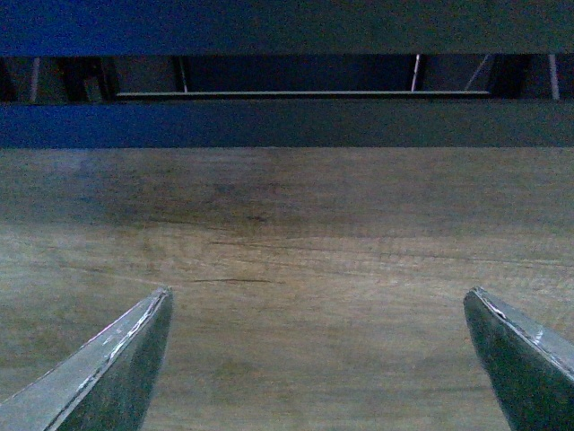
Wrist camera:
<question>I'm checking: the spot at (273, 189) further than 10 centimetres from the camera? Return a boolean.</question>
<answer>True</answer>
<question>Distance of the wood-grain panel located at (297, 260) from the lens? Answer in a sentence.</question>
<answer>Relative to the camera, the wood-grain panel located at (297, 260) sits at a depth of 26.6 centimetres.</answer>
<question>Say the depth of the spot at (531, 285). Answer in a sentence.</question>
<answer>In camera coordinates, the spot at (531, 285) has a depth of 27.4 centimetres.</answer>
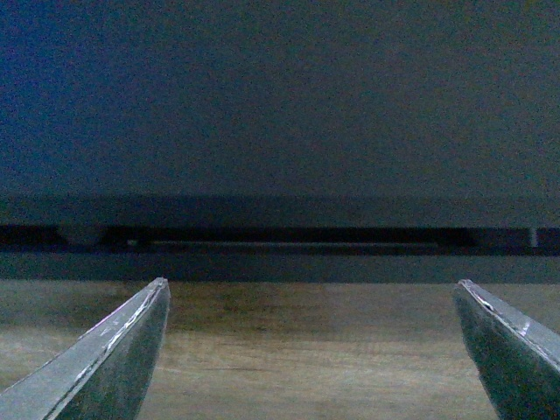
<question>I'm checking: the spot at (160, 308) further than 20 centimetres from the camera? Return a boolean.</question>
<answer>False</answer>
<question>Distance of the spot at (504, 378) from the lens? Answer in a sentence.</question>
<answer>Relative to the camera, the spot at (504, 378) sits at a depth of 8.2 centimetres.</answer>
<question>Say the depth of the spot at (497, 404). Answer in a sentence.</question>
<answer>In camera coordinates, the spot at (497, 404) has a depth of 8.5 centimetres.</answer>
